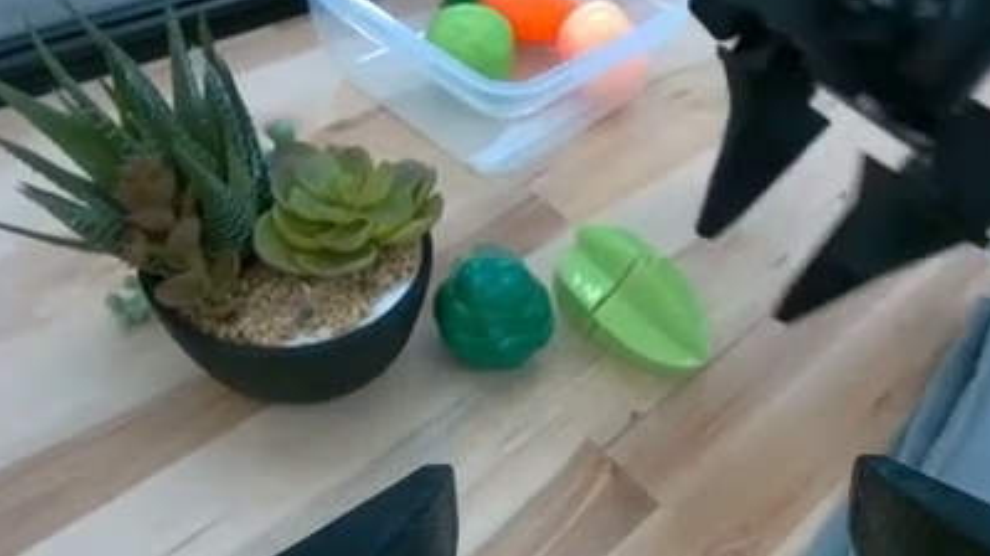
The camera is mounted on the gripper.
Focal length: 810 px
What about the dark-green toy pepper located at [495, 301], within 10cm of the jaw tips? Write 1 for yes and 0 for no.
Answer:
0
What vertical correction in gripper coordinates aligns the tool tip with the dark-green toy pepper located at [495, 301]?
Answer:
3.3cm down
